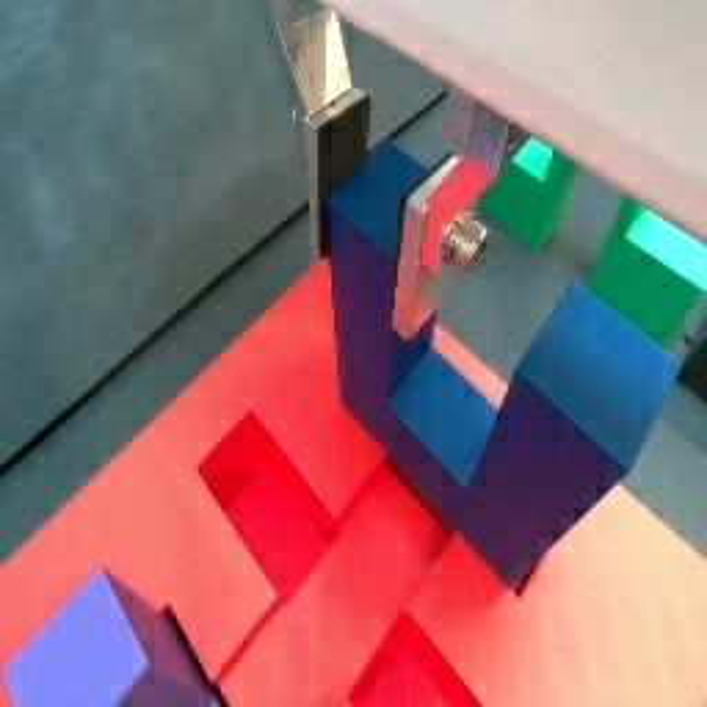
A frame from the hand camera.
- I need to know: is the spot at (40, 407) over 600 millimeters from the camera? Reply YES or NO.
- NO.
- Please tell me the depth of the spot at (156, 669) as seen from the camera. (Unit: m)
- ~0.125 meters.
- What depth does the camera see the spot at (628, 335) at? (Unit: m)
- ~0.118 meters.
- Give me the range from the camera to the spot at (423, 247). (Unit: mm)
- ~119 millimeters.
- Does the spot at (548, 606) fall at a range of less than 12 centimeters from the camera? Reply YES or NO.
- NO.
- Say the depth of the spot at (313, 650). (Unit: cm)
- ~17.7 centimeters.
